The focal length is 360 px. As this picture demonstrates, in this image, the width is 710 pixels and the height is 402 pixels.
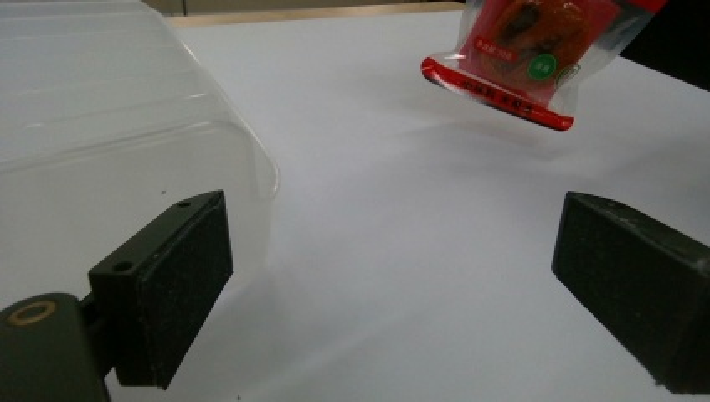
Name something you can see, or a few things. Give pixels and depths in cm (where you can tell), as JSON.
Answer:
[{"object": "container", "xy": [101, 126]}, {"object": "packet", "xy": [518, 64], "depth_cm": 24.1}]

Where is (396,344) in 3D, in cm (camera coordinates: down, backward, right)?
(6.0, -15.2, 1.7)

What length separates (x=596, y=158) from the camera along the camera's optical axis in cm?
27.9

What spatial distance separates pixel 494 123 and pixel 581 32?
0.091 meters

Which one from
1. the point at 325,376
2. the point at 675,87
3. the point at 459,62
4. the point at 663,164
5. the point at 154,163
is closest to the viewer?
the point at 154,163

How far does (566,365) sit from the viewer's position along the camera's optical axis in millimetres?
155

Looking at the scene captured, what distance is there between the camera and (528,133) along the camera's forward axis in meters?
0.293

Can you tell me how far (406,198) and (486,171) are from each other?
0.227ft

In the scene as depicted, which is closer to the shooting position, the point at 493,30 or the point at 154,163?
the point at 154,163

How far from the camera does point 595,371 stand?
0.155 metres

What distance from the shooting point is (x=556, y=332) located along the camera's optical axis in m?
0.167

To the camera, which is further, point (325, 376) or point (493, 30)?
point (493, 30)

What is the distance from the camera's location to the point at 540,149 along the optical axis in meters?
0.277

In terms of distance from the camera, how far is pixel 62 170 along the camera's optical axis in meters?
0.080

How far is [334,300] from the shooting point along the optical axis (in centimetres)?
16.4

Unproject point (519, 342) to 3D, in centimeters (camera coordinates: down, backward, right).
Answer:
(6.3, -16.0, 7.3)

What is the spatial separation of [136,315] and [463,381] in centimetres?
12.8

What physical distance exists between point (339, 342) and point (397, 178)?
114 mm
